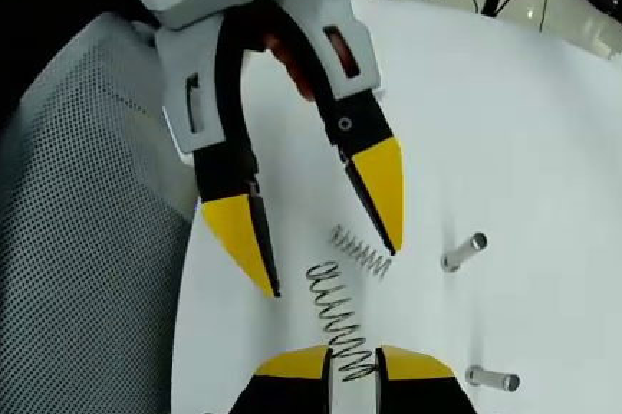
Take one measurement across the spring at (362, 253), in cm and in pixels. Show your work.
Actual span ≈ 5.2 cm
Opposite edges: (332, 234), (387, 270)
Span in pixels = √((387 - 332)² + (270 - 234)²) = 66 px
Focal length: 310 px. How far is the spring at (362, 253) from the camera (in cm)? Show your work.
Depth = focal length × actual span / span in pixels = 310 × 5.2 / 66 = 24.4 cm
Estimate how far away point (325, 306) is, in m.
0.220
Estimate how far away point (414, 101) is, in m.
0.305
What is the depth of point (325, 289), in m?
0.224
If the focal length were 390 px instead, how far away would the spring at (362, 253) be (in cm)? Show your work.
Depth = focal length × actual span / span in pixels = 390 × 5.2 / 66 = 30.7 cm
